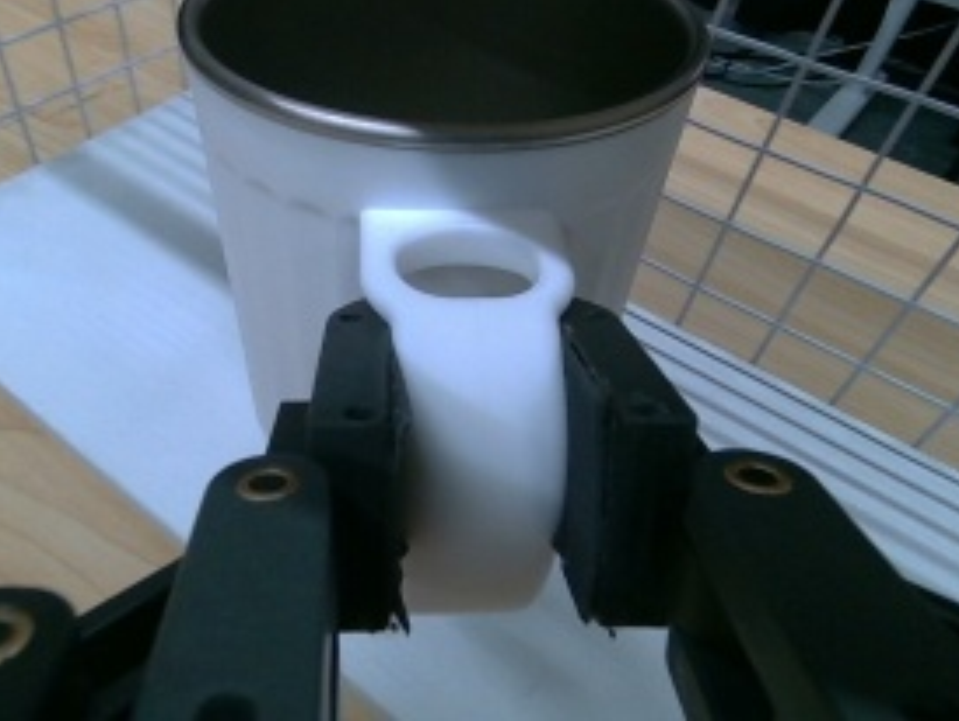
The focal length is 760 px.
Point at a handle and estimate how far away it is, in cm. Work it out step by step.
Location: (467, 274)
Edge pixels: (467, 215), (467, 607)
Apparent span = 607 - 215 = 392 px
Actual span: about 4.6 cm
Depth = focal length * actual span / apparent span = 760 * 4.6 / 392 = 8.9 cm
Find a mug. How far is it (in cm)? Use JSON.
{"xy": [446, 71], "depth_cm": 18.2}
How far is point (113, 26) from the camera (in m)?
0.407
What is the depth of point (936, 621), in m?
0.051
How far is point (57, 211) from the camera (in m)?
0.273
